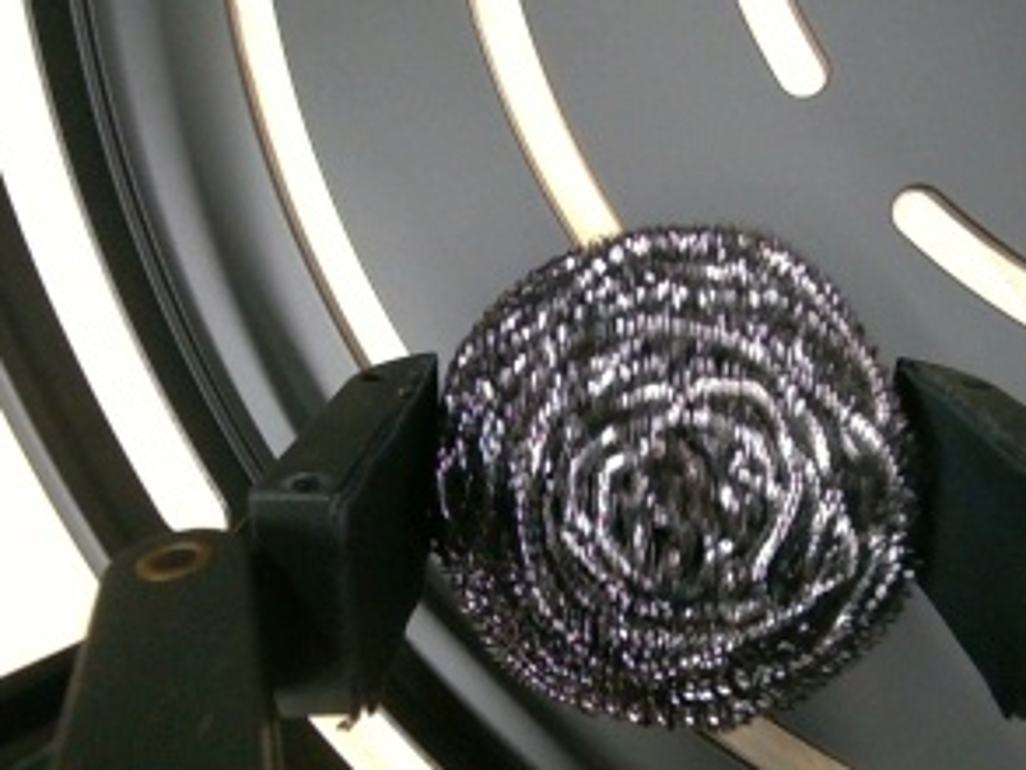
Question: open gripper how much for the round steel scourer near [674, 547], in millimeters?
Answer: 47

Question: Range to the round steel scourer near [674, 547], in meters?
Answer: 0.070

